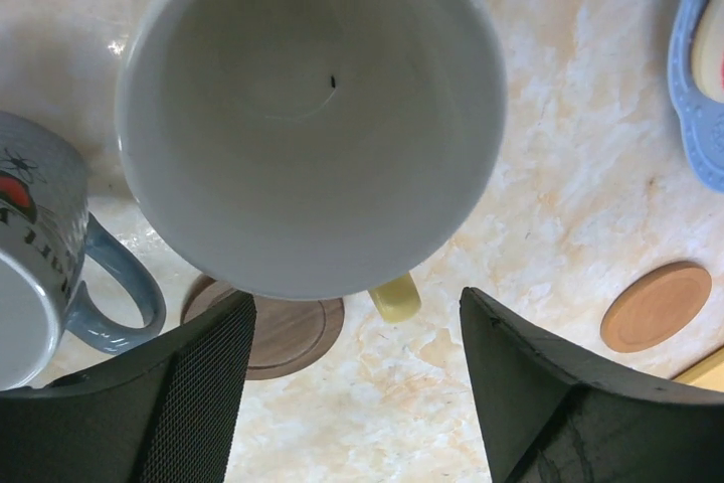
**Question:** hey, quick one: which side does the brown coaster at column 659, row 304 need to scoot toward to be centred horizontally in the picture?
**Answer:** left

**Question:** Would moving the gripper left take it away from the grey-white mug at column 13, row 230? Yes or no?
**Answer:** no

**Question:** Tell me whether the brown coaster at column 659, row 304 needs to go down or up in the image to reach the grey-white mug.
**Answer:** up

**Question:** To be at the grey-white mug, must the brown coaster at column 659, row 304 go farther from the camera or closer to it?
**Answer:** closer

